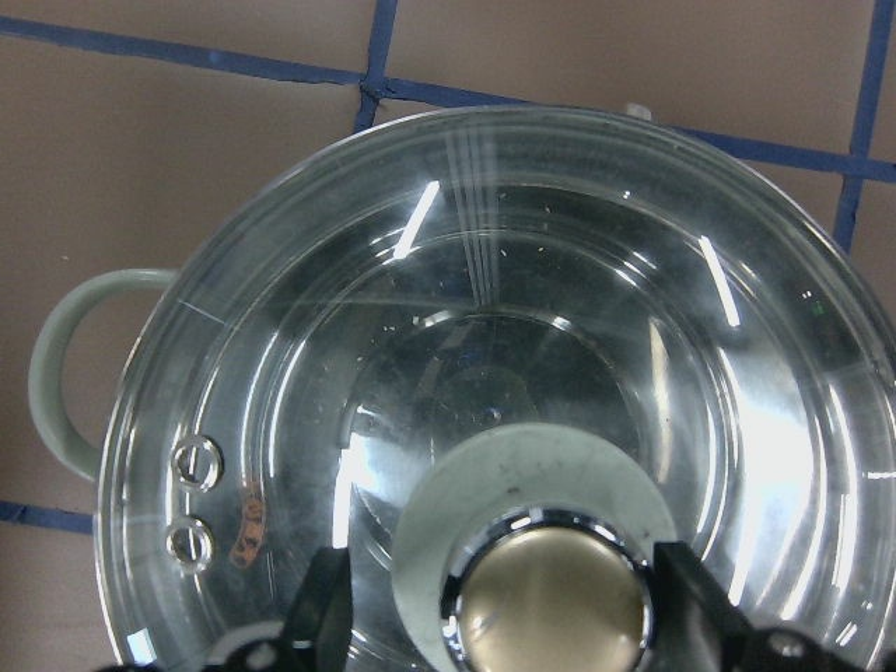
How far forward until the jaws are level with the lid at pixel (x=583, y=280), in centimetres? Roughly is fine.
10 cm more.
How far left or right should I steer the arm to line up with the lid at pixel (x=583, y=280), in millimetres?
40 mm right to line up with the lid at pixel (x=583, y=280).
